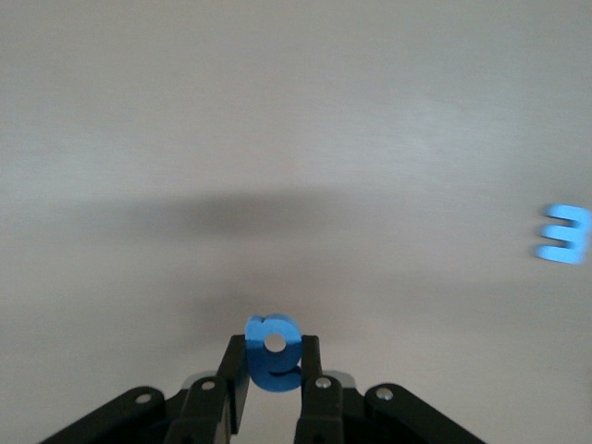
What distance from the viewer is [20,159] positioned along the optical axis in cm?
24.8

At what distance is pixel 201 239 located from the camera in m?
0.25

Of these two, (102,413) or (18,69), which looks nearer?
(102,413)

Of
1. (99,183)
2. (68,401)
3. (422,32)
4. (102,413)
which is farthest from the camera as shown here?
(68,401)

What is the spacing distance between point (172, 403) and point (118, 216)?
17.1cm

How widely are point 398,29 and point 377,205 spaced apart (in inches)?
4.37

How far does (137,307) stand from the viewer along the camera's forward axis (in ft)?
0.84

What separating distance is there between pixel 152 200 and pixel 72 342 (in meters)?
0.12

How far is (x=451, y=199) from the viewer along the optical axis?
233 millimetres

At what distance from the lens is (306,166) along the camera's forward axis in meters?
0.24

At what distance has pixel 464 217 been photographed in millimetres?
234

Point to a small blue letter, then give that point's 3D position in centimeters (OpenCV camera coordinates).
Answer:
[274, 362], at (-1.0, 5.7, 14.7)

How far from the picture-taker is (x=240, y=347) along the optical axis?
14.6 centimetres

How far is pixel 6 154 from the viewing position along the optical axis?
248 millimetres

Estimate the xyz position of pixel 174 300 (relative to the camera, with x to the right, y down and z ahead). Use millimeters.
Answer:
(-88, 54, 254)

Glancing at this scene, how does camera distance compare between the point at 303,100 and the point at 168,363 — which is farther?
the point at 168,363

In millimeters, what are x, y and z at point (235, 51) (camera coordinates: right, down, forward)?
(-40, -111, 230)

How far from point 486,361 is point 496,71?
0.19 metres
